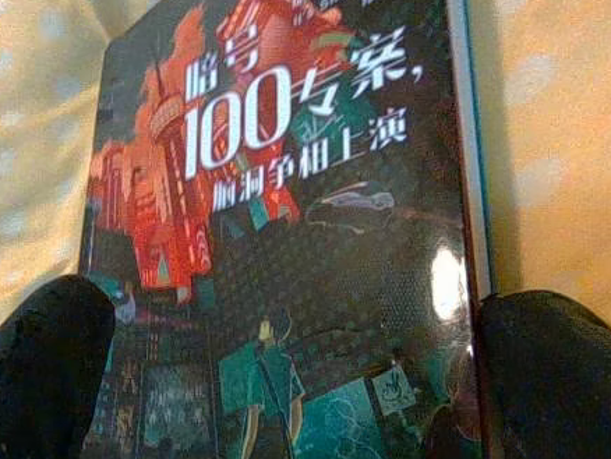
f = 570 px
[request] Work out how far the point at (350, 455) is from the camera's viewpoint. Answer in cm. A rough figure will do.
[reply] 11 cm
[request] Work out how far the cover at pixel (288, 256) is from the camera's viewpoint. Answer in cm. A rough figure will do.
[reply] 13 cm
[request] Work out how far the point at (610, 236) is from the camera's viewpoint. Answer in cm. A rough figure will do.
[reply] 10 cm
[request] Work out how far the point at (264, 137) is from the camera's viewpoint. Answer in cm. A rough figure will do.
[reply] 15 cm
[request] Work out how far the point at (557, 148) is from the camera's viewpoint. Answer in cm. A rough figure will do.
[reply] 11 cm
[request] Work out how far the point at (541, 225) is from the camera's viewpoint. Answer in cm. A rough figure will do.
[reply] 11 cm
